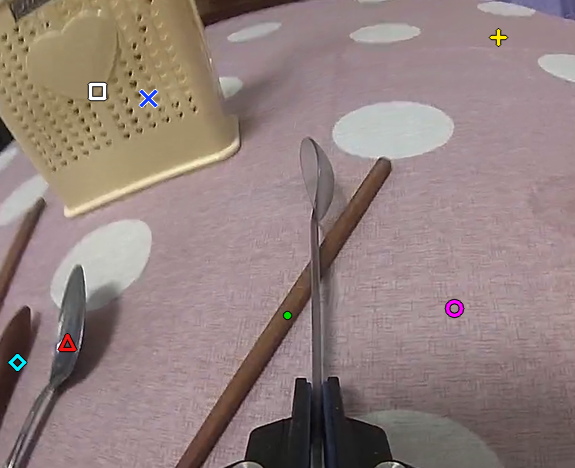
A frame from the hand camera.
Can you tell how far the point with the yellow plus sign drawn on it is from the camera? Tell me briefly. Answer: 32.5 cm.
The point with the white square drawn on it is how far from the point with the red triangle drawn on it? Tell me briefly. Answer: Best guess: 14.0 cm.
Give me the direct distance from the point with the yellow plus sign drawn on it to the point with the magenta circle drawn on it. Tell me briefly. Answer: ~31.3 cm
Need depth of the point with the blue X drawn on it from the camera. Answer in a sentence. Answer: It's roughly 22.4 cm from the lens.
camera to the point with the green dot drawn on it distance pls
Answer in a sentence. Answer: That's 15.4 cm.
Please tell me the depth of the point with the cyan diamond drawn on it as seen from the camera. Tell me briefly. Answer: 17.3 cm.
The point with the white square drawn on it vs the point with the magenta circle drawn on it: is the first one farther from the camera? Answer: Yep
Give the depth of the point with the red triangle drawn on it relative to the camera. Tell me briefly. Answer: Roughly 15.5 cm from the viewpoint.
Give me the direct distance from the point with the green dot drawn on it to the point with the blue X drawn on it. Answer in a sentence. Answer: The distance is about 15.3 cm.
